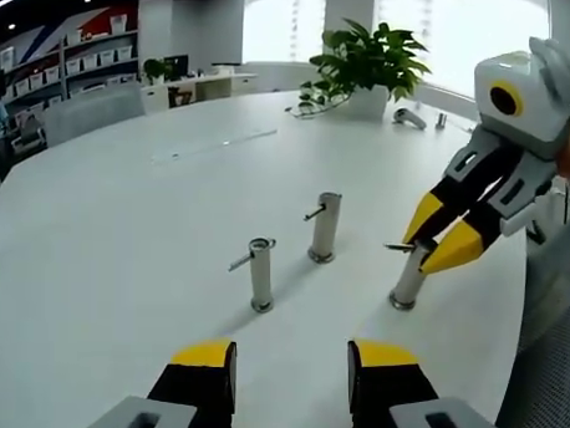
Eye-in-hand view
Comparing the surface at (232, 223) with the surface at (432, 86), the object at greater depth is the surface at (432, 86).
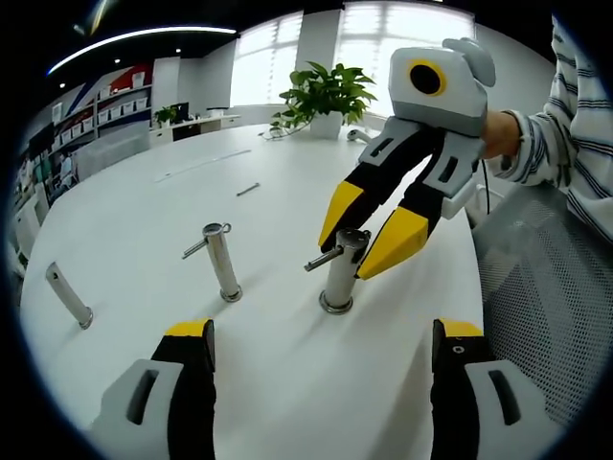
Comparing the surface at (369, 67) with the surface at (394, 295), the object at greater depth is the surface at (369, 67).
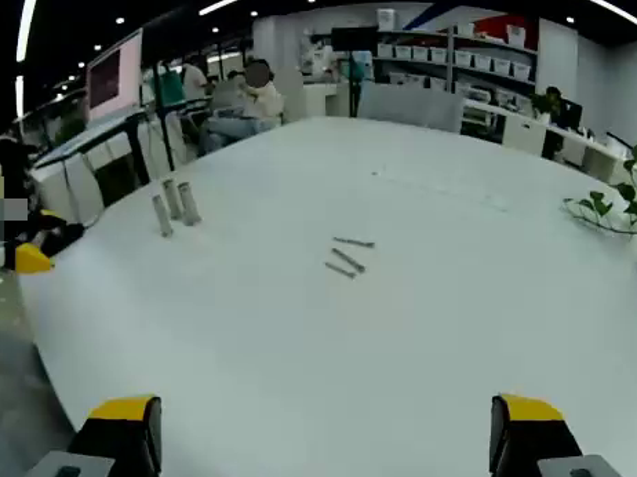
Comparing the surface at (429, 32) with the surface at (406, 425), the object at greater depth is the surface at (429, 32).
